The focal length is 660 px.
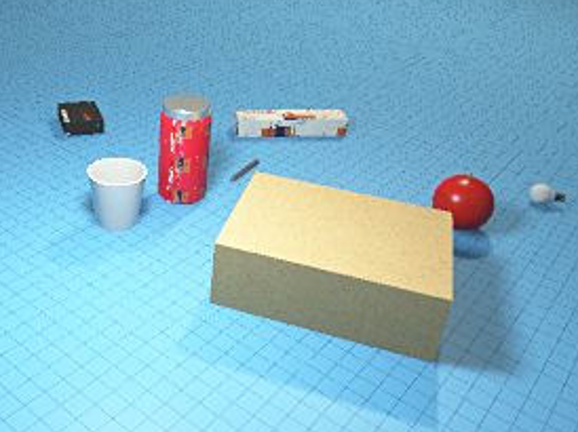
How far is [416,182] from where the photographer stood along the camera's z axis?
3.572 ft

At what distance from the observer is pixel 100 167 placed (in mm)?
854

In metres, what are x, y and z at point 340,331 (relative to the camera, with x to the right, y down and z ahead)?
(0.053, 0.124, 0.737)

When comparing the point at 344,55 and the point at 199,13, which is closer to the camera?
the point at 344,55

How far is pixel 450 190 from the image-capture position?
0.940m

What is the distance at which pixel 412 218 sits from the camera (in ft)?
2.681

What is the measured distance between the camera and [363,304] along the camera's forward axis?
0.713 m

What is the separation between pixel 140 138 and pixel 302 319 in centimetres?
51.5

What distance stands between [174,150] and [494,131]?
2.273 feet

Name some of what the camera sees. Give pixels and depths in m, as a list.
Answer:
- jar [184, 148]: 0.881 m
- box [338, 264]: 0.713 m
- cup [117, 201]: 0.819 m

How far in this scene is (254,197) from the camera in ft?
2.659

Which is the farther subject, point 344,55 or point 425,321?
point 344,55

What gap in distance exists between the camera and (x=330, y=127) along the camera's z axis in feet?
3.917

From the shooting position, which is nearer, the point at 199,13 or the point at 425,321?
the point at 425,321

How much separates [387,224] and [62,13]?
129.7 cm

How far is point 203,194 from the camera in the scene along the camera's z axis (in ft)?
3.096

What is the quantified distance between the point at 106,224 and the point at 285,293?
27.2 centimetres

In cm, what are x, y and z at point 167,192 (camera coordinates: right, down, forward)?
(-17.2, -3.3, 92.1)
